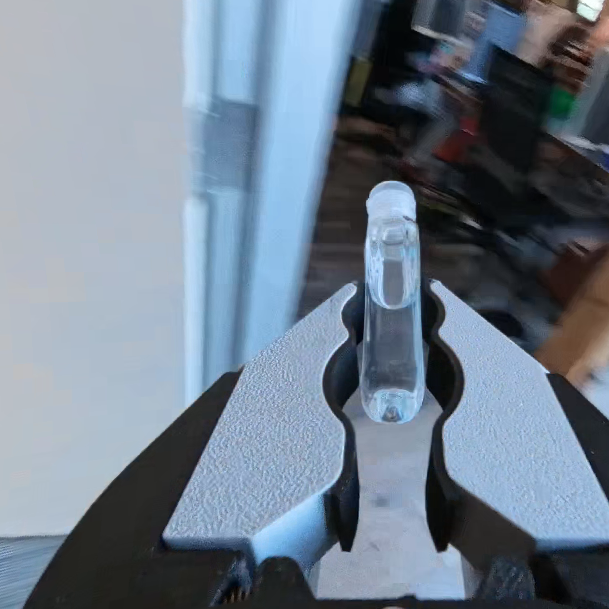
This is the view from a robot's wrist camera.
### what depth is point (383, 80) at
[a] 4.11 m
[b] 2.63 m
b

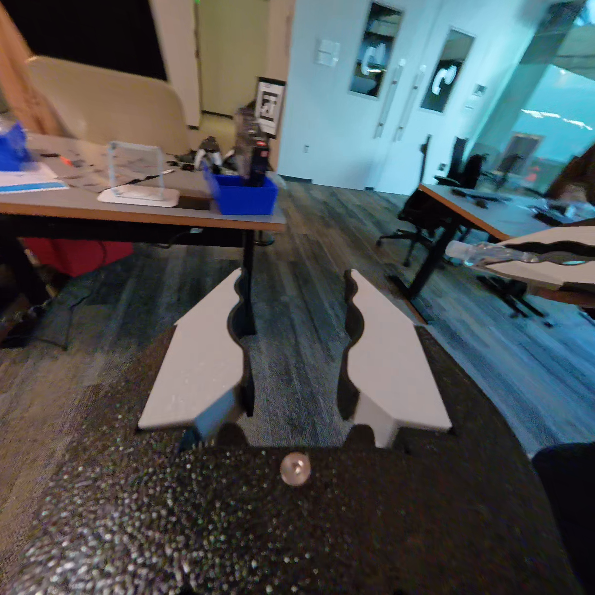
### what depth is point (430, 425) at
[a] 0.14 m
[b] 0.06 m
b

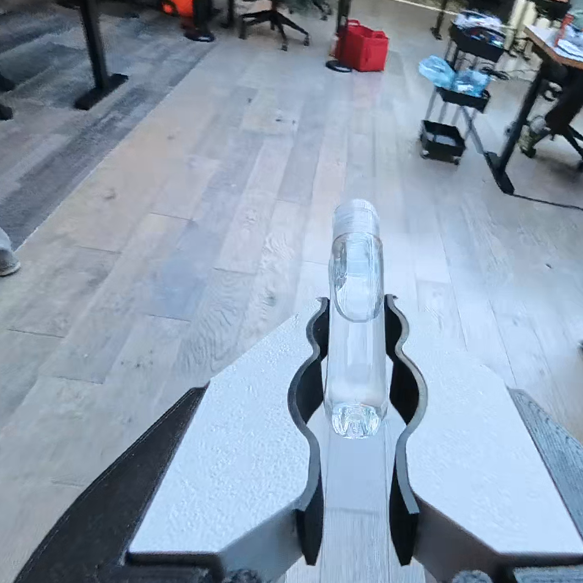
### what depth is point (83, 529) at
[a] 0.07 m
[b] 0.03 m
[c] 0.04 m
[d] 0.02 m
a

